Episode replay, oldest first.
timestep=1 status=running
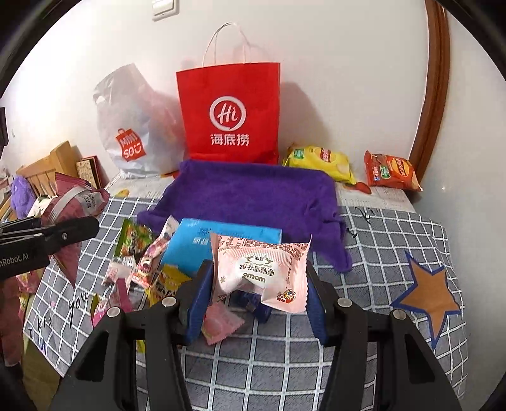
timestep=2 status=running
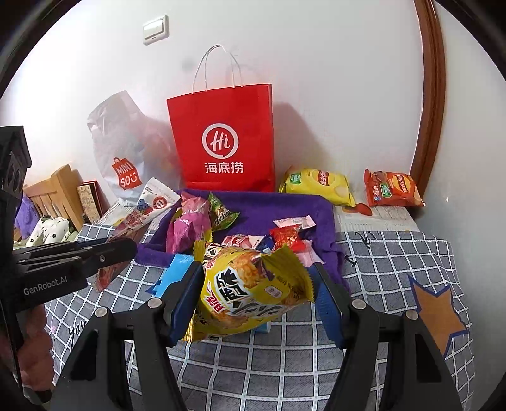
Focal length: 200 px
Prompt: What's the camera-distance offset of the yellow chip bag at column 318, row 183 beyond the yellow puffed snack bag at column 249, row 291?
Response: roughly 37.2 cm

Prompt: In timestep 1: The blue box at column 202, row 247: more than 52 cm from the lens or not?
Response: nope

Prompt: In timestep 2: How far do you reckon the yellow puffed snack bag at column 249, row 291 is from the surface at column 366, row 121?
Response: roughly 54.7 cm

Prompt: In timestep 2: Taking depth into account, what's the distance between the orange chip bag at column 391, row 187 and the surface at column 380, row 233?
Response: roughly 18.7 cm

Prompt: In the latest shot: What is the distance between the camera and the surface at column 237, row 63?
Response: roughly 38.4 cm

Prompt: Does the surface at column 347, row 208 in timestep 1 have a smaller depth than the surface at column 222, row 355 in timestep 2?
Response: nope

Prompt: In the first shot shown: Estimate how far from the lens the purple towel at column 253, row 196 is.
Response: roughly 40.9 cm

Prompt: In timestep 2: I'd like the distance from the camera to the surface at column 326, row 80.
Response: roughly 38.6 cm

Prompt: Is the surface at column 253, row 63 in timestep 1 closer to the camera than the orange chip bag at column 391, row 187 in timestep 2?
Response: yep

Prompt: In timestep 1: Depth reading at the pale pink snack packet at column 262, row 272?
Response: roughly 9.8 cm

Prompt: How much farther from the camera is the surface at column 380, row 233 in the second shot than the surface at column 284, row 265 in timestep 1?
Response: 24.8 cm

